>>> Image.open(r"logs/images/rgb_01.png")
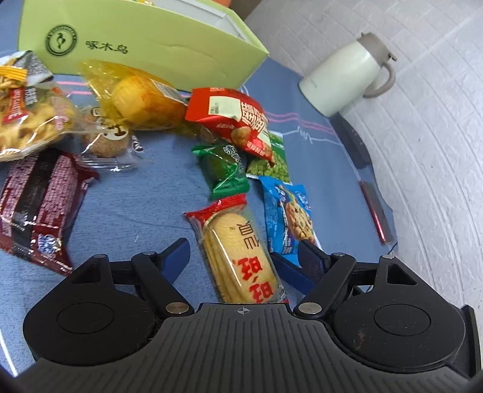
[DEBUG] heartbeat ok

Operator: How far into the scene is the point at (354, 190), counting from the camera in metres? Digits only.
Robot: 0.437
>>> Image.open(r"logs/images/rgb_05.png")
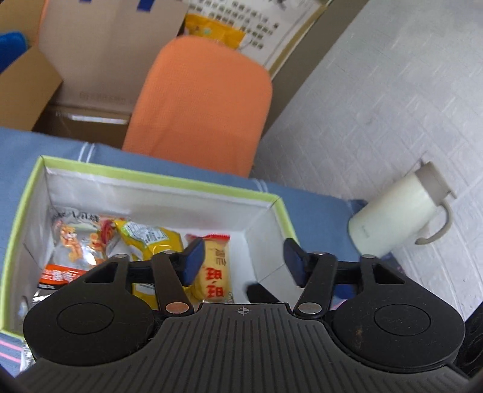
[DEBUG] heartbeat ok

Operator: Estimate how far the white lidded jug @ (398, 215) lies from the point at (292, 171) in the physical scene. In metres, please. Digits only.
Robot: 0.561
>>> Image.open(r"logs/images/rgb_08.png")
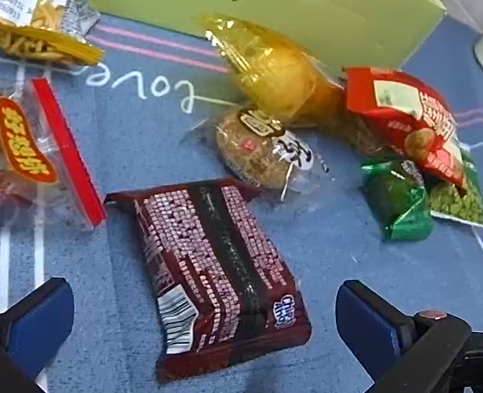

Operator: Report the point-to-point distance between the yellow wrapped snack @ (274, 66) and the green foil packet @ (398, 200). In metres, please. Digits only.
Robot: 0.106
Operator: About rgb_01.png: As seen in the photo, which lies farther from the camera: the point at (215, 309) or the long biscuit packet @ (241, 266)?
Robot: long biscuit packet @ (241, 266)
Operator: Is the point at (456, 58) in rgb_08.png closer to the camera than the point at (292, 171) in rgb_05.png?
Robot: yes
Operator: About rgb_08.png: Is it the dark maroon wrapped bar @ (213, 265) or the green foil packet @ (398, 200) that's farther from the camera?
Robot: green foil packet
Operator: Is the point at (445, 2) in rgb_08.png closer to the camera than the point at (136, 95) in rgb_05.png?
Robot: no
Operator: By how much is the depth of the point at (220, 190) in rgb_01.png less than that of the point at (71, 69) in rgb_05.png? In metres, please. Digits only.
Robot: 0.231
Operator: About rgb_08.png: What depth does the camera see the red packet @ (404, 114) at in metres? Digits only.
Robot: 0.292
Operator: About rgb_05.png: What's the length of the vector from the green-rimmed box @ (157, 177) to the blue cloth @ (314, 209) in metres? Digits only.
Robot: 0.372
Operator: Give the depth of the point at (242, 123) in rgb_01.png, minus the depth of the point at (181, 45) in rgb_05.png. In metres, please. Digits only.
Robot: -0.248
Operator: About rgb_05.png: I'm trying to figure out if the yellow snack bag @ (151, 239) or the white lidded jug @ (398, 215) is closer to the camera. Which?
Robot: yellow snack bag
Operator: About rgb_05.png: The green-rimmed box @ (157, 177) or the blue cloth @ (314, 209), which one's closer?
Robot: green-rimmed box
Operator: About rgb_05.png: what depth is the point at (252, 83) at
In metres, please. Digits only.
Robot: 0.576
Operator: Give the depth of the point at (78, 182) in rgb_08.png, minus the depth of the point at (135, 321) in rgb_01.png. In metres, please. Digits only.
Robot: 0.144
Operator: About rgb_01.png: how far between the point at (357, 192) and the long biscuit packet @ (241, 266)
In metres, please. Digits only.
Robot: 0.379
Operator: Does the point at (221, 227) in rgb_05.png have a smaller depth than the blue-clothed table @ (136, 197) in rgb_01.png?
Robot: no
